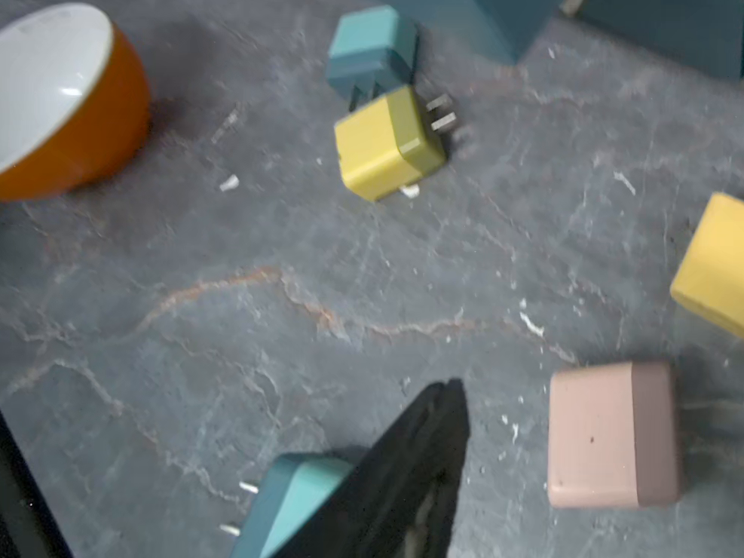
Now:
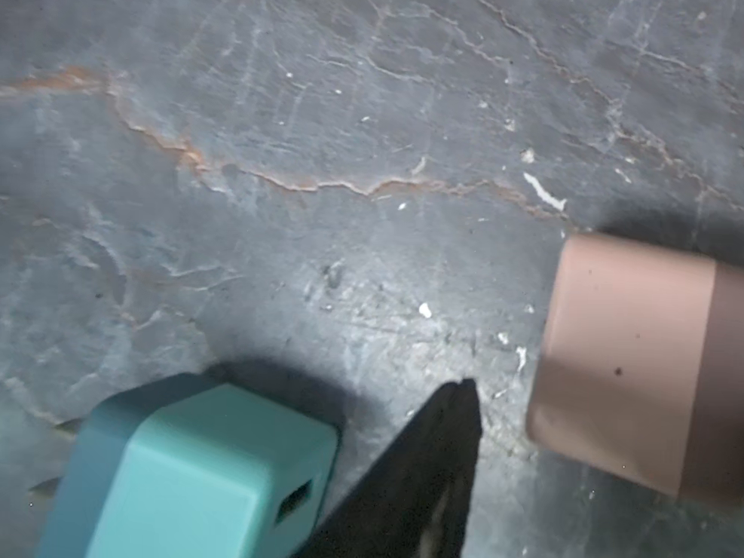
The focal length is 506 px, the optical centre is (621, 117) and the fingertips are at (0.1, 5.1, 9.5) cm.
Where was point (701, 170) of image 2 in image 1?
[622, 304]
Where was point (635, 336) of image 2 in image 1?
[597, 418]
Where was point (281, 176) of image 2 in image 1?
[378, 325]
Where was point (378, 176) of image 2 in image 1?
[435, 321]
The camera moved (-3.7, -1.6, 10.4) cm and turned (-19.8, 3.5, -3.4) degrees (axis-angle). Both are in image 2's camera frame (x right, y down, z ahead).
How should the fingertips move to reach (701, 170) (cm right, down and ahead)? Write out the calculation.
In image 1: (622, 304)
Lens distortion: small
Without the rotation = (622, 304) rotated by (19.8, -3.5, 3.4) degrees = (586, 120)
Disparity in x = 586 - 701 = -115 px
Pixels from centre = 586 - 621 = -35 px
Depth = (focal length · move right - pixels from centre · move ahead) / disparity = (506 · (-3.7) - (-35) · 10.4) / (-115) = (-1872.2 - (-364)) / (-115) = -1508.2 / (-115) = 13.1 cm
Right of the camera = (x - centre x) · depth / focal length = (701 - 621) · 13.1 / 506 = 2.1 cm
Down from the camera = (y - centre y) · depth / focal length = (170 - 117) · 13.1 / 506 = 1.4 cm
From the fingertips = (right, down, depth) - fingertips = (2.1, 1.4, 13.1) - (0.1, 5.1, 9.5) = (2.0, -3.7, 3.6) cm
Between the fingers? no
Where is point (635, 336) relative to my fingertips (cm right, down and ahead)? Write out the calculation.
In image 1: (597, 418)
Lens distortion: small, but non-square pixels can throw off triangulation
Depth by eye ≈ 9.9 cm
Right of the camera ≈ 0.3 cm
Down from the camera ≈ 4.0 cm
From the fingertips = (right, down, depth) - fingertips = (0.3, 4.0, 9.9) - (0.1, 5.1, 9.5) = (0.2, -1.1, 0.4) cm
Between the fingers? maybe
